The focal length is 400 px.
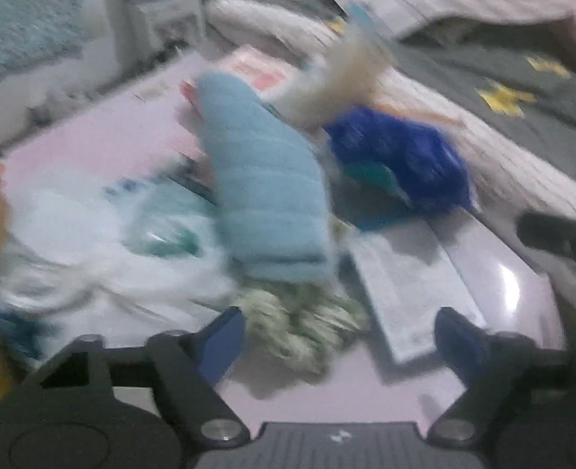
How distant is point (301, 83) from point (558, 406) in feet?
1.016

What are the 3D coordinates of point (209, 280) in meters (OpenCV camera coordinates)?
(-0.050, 0.029, 0.245)

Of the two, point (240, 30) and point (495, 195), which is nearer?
point (495, 195)

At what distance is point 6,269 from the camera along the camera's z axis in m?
0.217

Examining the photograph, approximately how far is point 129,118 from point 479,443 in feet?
1.846

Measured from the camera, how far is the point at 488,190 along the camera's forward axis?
1.040 ft

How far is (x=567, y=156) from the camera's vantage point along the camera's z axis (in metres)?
0.333

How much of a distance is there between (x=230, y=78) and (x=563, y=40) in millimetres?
575

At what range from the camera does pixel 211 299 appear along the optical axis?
24.4cm

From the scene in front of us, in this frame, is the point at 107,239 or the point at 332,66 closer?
the point at 107,239

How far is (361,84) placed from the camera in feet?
1.050

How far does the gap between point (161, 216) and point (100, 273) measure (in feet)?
0.205

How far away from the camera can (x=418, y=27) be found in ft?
1.708

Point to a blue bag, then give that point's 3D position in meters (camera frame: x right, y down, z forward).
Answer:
(399, 156), at (0.083, -0.058, 0.286)

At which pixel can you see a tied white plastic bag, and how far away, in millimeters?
[107,252], 223 millimeters

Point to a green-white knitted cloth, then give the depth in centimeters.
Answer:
(298, 321), 25.8 centimeters

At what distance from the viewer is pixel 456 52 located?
0.481m

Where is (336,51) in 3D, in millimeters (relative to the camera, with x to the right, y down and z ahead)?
(37, -152, 305)

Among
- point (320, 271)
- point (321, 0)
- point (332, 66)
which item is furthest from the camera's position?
point (321, 0)

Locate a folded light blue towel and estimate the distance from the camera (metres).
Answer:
[267, 188], 0.266 metres

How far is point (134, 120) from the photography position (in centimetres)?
50.9
